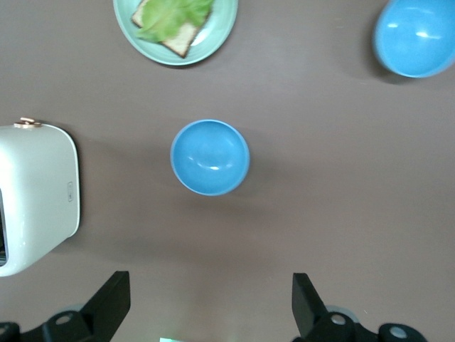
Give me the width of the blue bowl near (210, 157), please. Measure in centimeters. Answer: Approx. 13.9 cm.
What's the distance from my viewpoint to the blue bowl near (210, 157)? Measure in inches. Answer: Approx. 20.8 in.
